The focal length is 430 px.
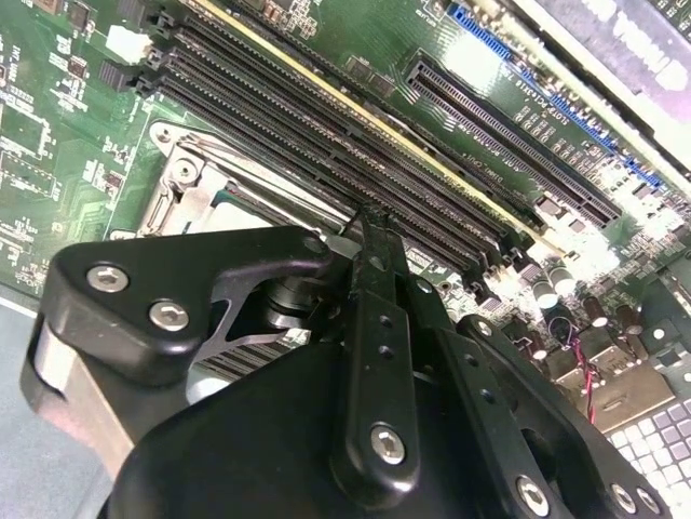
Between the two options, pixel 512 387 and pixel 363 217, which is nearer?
pixel 512 387

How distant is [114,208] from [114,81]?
6.4 centimetres

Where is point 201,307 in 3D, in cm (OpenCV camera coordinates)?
(-2.5, 0.9, 7.5)

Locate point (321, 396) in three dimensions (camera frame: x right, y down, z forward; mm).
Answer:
(-4, 24, 74)

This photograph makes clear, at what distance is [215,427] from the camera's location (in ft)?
0.198

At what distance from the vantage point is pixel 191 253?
86 millimetres

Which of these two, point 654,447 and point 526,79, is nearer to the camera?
point 526,79

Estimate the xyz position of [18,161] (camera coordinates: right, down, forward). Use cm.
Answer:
(-12.5, -3.7, 16.3)

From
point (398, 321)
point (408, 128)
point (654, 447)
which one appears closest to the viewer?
point (398, 321)

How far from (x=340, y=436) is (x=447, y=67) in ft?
0.375

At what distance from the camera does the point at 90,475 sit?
6.91 inches

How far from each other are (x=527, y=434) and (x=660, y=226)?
4.50 inches

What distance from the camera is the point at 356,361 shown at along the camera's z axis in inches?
3.00

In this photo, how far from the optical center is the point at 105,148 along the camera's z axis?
157 mm

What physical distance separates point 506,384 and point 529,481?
0.127 feet

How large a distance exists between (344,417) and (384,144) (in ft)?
0.336

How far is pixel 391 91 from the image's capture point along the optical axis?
0.450 feet

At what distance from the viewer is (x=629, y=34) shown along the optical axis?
0.063 metres

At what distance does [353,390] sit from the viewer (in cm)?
6.9

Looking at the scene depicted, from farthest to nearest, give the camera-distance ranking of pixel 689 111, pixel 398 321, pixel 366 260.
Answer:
pixel 366 260 → pixel 398 321 → pixel 689 111

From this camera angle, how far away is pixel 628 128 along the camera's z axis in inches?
2.73

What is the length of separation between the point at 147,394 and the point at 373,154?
0.106 m

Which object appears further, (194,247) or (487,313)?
(487,313)
